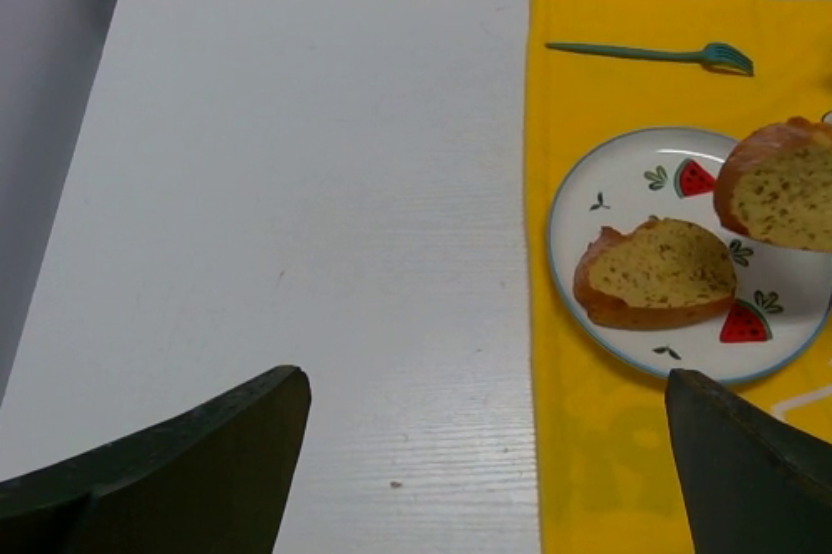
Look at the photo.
### Closer to the jaws, the bread slice at (663, 277) or is it the round plate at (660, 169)?
The bread slice

